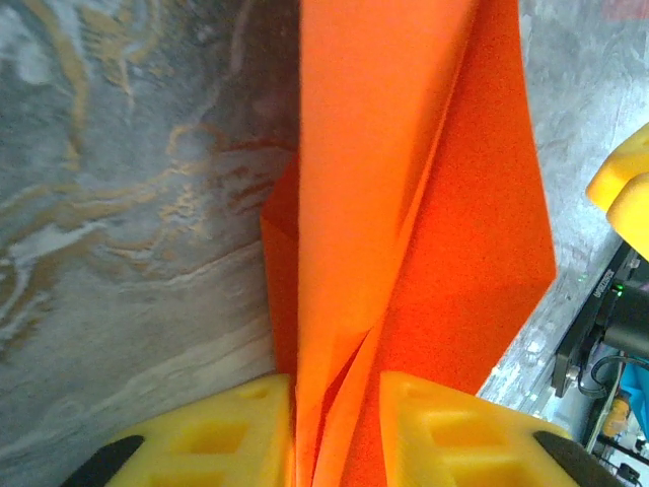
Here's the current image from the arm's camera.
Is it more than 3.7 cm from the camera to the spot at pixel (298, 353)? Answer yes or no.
yes

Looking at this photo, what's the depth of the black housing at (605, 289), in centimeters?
about 37.8 cm

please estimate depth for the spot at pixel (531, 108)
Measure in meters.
about 0.151 m

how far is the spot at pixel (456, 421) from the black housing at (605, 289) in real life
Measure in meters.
about 0.392 m

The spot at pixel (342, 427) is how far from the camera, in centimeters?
about 11.1 cm

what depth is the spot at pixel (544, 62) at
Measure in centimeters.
about 14.7 cm

